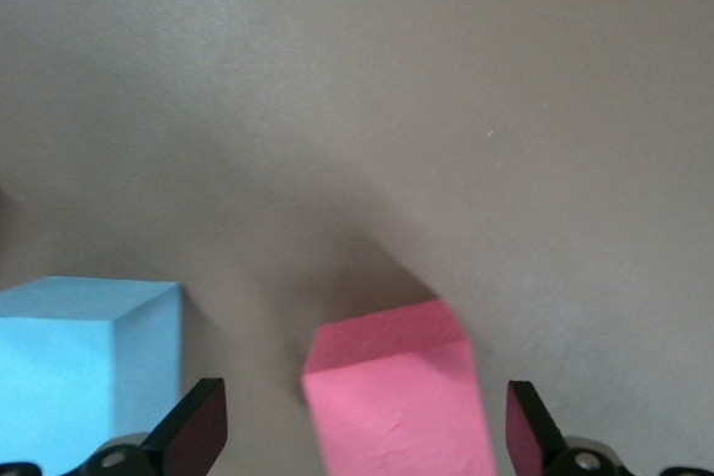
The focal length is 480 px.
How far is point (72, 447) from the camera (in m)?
0.16
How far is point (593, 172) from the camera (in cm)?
22.5
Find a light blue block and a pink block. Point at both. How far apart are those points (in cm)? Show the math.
Light blue block: pixel (89, 348), depth ≈ 16.1 cm
Pink block: pixel (390, 379), depth ≈ 16.9 cm
Offset across the image ≈ 10.3 cm
Depth offset = 16.9 - 16.1 = 0.8 cm
Distance = √(offset across the image² + depth offset²) = √(10.3² + 0.8²) = 10.3 cm
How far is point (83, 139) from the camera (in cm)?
21.1
